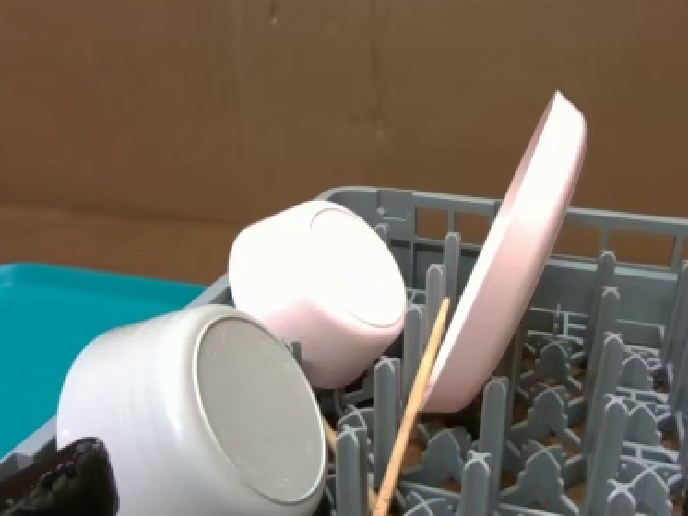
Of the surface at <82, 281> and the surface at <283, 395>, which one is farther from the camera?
Between the surface at <283, 395> and the surface at <82, 281>, the more distant from the lens is the surface at <82, 281>.

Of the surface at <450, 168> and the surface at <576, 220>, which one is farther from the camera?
Between the surface at <576, 220> and the surface at <450, 168>, the more distant from the lens is the surface at <450, 168>.

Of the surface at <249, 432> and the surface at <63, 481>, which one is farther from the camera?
Between the surface at <63, 481> and the surface at <249, 432>, the more distant from the lens is the surface at <249, 432>.

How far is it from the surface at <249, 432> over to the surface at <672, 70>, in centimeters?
Going straight from the surface at <249, 432> to the surface at <672, 70> covers 47.6 centimeters.

